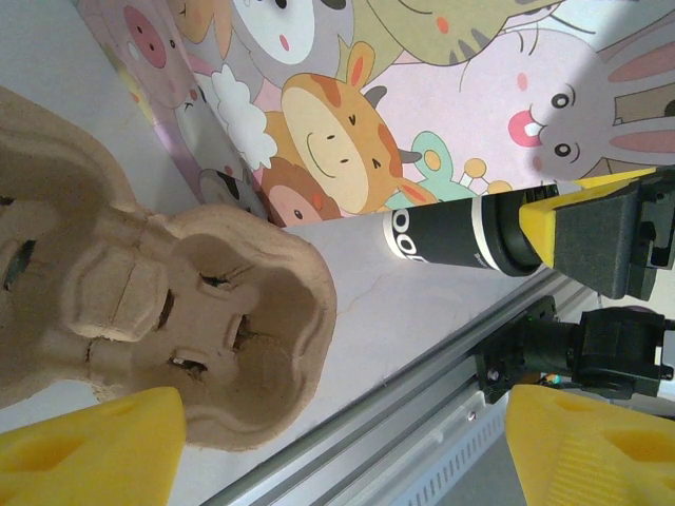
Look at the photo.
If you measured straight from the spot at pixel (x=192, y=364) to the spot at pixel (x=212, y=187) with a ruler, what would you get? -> 0.097 meters.
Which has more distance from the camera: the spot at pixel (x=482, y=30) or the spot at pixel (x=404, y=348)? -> The spot at pixel (x=404, y=348).
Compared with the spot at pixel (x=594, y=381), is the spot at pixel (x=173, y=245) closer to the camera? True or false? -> True.
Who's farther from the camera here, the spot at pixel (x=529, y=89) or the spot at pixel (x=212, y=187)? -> The spot at pixel (x=212, y=187).
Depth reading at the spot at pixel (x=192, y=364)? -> 0.222 meters.
